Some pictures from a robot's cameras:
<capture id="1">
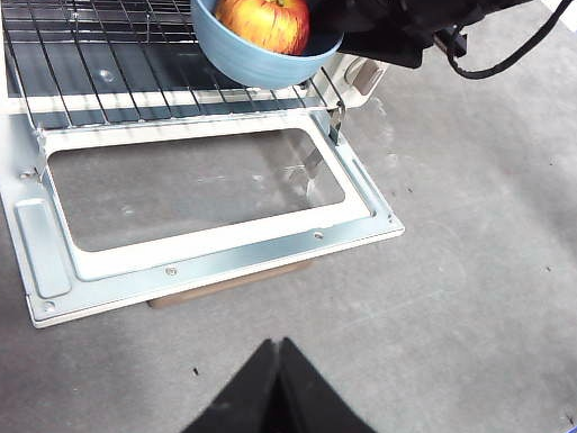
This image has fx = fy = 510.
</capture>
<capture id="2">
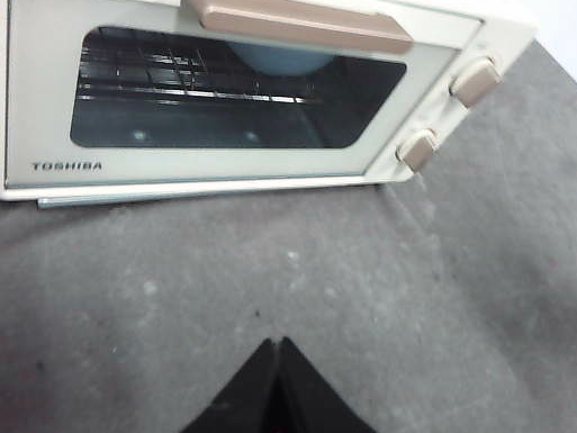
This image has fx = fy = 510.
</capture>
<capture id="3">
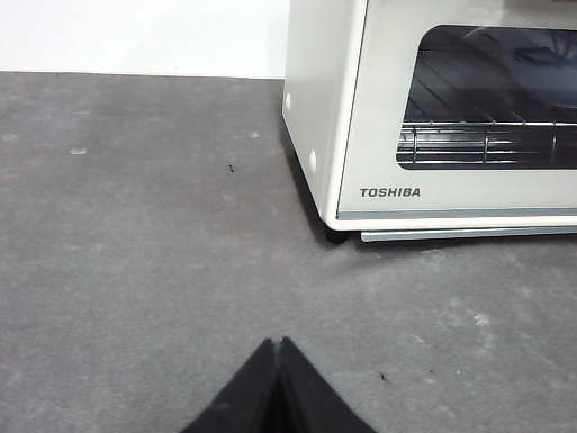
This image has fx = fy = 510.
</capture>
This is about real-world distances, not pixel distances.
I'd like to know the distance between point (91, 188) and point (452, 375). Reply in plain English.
They're about 30.7 cm apart.
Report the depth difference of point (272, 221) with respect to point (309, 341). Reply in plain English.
Point (272, 221) is 10.6 cm farther back.
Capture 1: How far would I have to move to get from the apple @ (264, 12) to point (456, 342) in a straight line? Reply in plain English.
roughly 31.1 cm
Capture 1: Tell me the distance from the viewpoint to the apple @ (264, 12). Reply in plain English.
36.5 cm, roughly.
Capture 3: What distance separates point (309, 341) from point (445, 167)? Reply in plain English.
roughly 14.4 cm
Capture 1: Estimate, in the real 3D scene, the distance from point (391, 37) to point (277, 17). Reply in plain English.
I get 8.7 cm.
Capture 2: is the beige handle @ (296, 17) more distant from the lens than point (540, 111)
no
